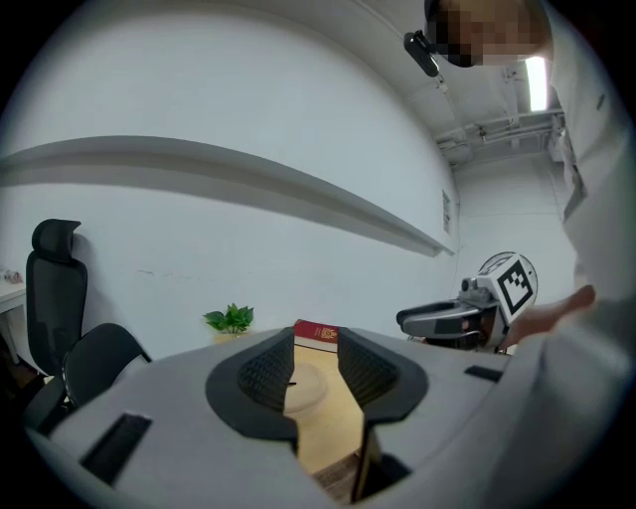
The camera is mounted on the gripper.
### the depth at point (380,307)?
Roughly 1174 millimeters from the viewpoint.

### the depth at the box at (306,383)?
Roughly 340 millimeters from the viewpoint.

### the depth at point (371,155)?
Roughly 823 millimeters from the viewpoint.

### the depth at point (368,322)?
Roughly 1105 millimeters from the viewpoint.

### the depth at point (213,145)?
Roughly 405 millimeters from the viewpoint.

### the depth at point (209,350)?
Roughly 69 millimeters from the viewpoint.

